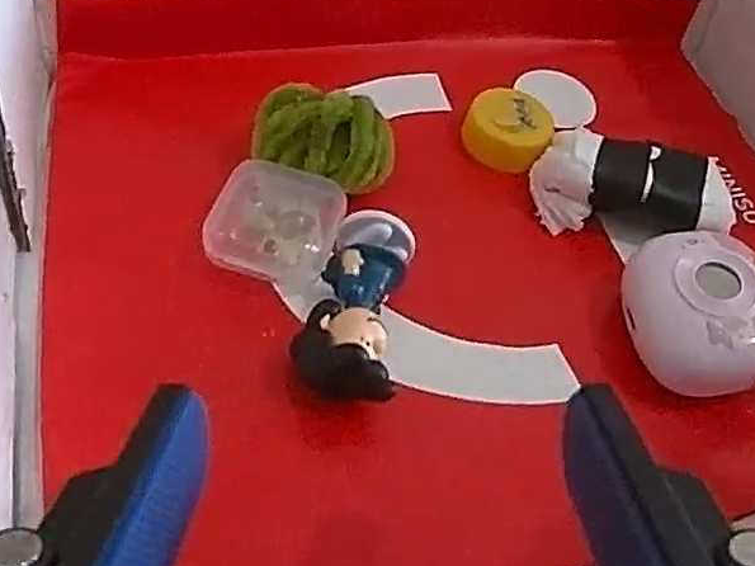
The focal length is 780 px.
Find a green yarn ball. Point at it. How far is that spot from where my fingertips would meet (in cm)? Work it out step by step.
Where the fingertips would meet: at (381, 404), depth ≈ 13.1 cm
Green yarn ball: at (326, 135), depth ≈ 21.2 cm
Forward = object depth - fingertip depth = 21.2 - 13.1 = 8.1 cm
Right of the fingertips ≈ -1.5 cm
Down from the fingertips ≈ -5.3 cm
Total distance = sqrt(forward^2 + right^2 + down^2) = sqrt(8.1^2 + (-1.5)^2 + (-5.3)^2) = 9.8 cm
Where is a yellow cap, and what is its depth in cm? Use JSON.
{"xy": [510, 125], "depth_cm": 25.0}
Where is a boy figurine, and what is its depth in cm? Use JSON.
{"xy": [352, 325], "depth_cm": 17.4}
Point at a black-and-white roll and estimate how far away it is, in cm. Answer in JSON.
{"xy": [624, 179], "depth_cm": 22.8}
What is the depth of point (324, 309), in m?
0.178
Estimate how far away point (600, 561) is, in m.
0.096
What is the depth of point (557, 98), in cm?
28.3
